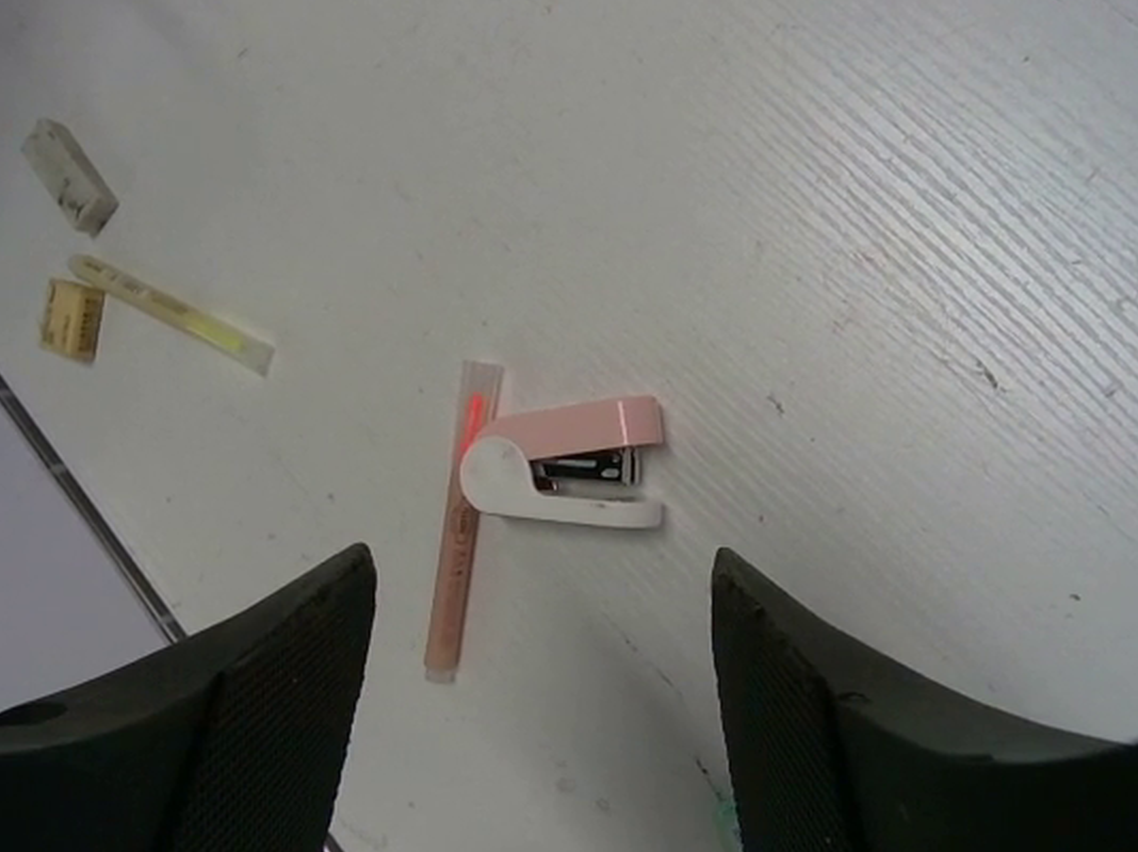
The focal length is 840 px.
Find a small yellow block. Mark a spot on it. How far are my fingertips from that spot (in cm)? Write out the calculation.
Where the fingertips would meet: pixel (540, 566), depth ≈ 14.9 cm
Small yellow block: pixel (71, 326), depth ≈ 37.0 cm
Ahead = object depth - fingertip depth = 37.0 - 14.9 = 22.1 cm
Right of the fingertips ≈ -22.0 cm
Down from the fingertips ≈ -8.2 cm
Straight-line distance = sqrt(ahead^2 + right^2 + down^2) = sqrt(22.1^2 + (-22.0)^2 + (-8.2)^2) = 32.2 cm
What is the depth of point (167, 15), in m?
0.36
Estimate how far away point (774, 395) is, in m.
0.26
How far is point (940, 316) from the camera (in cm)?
24.4
